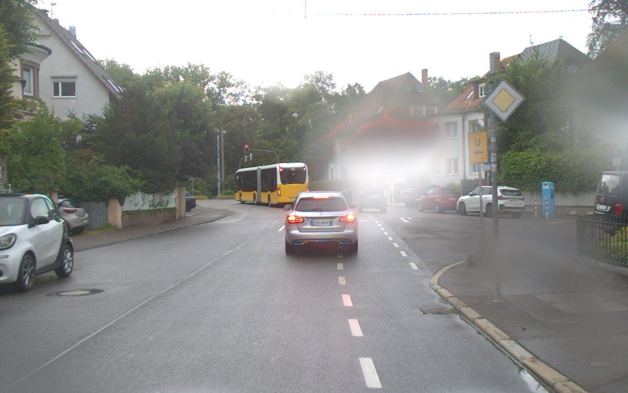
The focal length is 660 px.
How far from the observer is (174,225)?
32.8 metres

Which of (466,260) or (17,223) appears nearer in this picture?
(17,223)

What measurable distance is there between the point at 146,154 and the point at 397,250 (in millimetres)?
17705

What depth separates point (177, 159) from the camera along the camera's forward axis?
32.9 meters

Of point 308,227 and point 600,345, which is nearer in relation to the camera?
point 600,345

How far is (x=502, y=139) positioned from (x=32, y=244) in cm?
3515

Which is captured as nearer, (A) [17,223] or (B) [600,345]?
(B) [600,345]

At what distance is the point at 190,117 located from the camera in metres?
36.5

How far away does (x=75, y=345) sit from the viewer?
22.1 feet

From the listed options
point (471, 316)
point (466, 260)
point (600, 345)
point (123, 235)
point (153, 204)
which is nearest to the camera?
point (600, 345)

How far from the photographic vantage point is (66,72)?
1621 inches

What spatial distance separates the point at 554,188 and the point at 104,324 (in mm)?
30108

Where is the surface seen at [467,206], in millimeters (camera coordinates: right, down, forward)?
(8565, 539, 36655)

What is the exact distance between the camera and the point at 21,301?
9.88 metres

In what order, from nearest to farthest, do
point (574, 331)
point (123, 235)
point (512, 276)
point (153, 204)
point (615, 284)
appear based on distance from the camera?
point (574, 331) → point (615, 284) → point (512, 276) → point (123, 235) → point (153, 204)

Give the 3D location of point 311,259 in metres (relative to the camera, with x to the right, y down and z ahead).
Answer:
(-0.06, 1.38, 15.23)

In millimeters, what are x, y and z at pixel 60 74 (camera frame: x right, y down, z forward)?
(-15736, -7219, 41139)

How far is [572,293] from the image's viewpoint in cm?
966

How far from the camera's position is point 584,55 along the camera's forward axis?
177 feet

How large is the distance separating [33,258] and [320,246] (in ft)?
20.7

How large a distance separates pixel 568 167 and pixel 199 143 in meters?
20.1

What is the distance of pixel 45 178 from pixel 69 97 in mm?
25107

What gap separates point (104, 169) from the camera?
2941 cm
